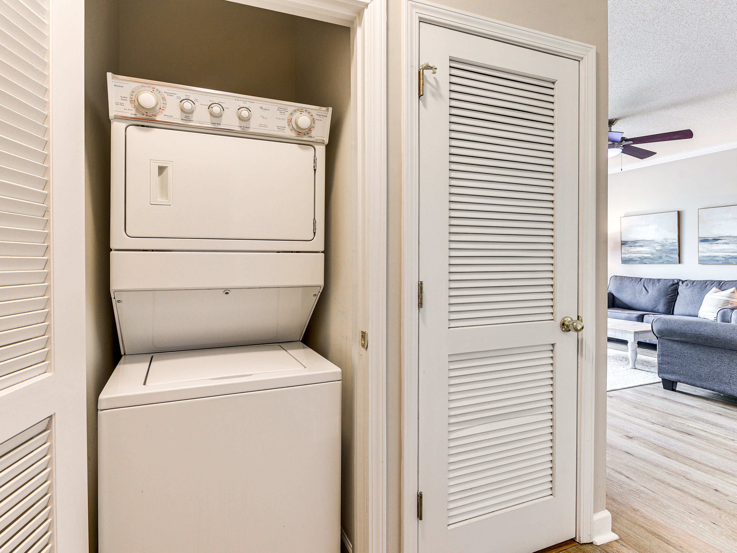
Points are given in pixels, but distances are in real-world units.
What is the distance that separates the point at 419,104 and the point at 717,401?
3544 mm

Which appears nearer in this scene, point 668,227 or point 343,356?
point 343,356

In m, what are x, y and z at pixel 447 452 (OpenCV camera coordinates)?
(0.26, 0.58, 1.41)

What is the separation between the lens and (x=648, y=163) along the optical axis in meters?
5.76

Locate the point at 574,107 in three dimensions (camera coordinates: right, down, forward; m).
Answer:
(0.75, -0.61, 1.57)

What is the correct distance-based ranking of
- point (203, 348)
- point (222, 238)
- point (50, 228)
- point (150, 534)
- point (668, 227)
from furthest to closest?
point (668, 227), point (203, 348), point (222, 238), point (150, 534), point (50, 228)

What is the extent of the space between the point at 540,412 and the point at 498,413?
0.19 metres

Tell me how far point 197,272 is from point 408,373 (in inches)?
29.3

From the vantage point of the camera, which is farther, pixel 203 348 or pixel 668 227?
pixel 668 227

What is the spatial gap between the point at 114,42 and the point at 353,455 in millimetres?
1826

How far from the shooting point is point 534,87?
1.51 metres

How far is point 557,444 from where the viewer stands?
5.22ft

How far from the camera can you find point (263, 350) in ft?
5.36

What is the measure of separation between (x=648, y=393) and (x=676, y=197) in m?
3.19

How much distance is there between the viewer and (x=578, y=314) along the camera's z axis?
5.31ft

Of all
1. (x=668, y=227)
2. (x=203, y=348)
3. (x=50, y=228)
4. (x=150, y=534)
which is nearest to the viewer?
(x=50, y=228)

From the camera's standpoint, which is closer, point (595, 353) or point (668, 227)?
point (595, 353)

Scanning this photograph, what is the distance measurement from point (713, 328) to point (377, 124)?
319 cm

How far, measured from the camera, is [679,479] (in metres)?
2.18

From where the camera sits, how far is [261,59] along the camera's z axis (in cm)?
207

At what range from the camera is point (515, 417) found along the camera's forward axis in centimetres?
153

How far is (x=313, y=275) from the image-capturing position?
1.52 m

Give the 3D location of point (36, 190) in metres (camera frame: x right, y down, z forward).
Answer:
(-0.66, -0.17, 0.85)
